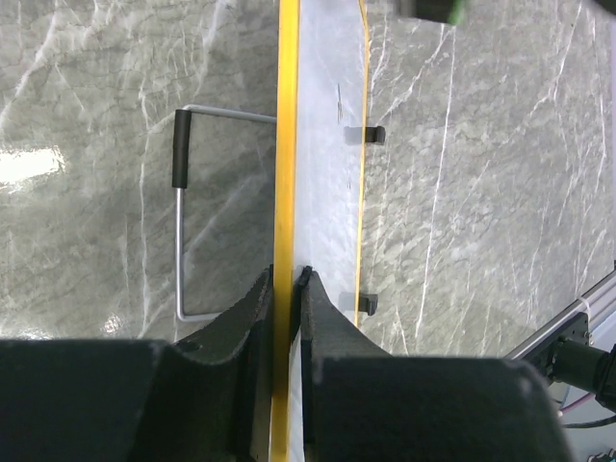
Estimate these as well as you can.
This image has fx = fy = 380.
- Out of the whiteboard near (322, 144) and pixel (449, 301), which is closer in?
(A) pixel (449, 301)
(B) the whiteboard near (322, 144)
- (B) the whiteboard near (322, 144)
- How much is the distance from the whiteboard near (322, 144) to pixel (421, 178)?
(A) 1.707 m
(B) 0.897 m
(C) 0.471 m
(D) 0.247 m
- (D) 0.247 m
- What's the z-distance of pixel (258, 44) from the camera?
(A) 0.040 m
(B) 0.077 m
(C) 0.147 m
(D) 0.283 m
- (D) 0.283 m
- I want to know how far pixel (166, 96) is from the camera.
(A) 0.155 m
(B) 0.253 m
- (B) 0.253 m
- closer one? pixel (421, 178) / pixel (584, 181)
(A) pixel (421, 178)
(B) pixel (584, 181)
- (A) pixel (421, 178)
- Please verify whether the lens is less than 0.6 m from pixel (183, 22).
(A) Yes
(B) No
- (A) Yes
